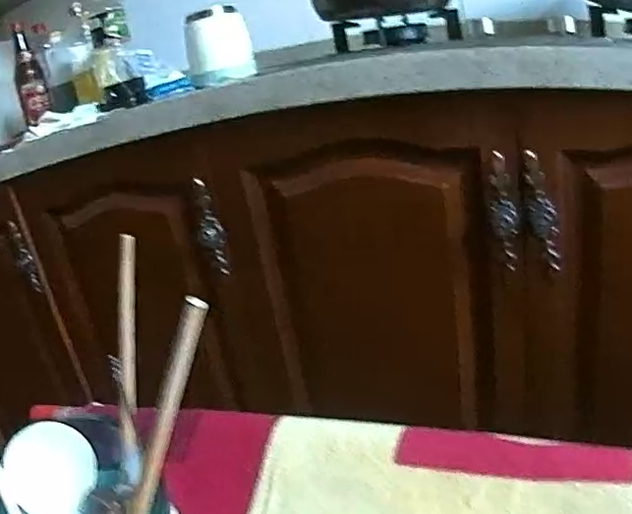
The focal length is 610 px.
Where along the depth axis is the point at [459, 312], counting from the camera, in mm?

I'd say 768 millimetres.

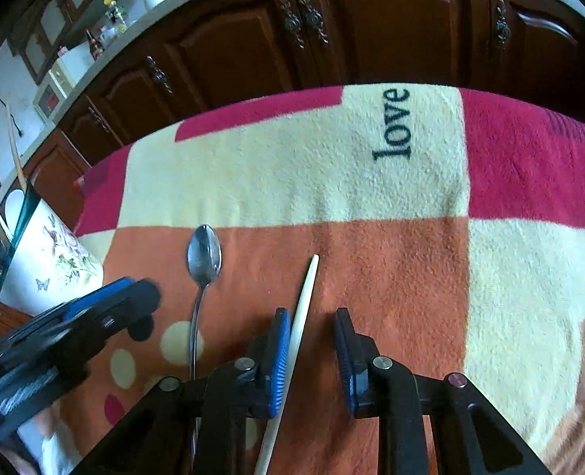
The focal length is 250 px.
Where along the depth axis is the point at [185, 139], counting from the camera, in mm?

I'd say 207 millimetres.

